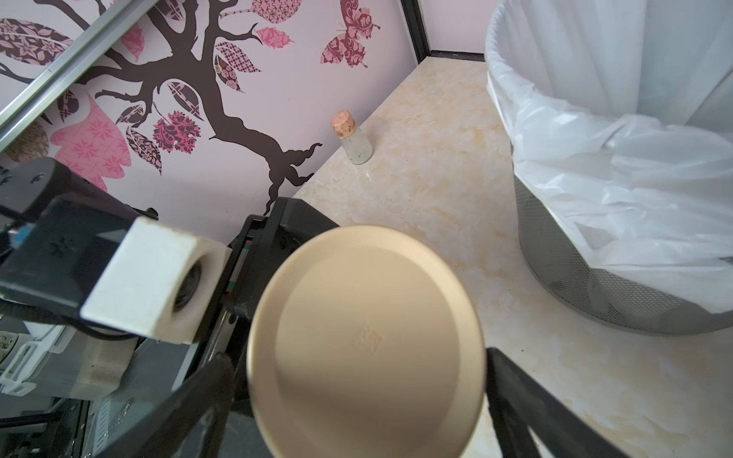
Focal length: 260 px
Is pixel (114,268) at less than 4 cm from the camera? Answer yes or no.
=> No
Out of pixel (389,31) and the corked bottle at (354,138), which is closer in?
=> The corked bottle at (354,138)
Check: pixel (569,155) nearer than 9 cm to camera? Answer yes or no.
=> No
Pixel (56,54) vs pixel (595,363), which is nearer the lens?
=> Pixel (595,363)
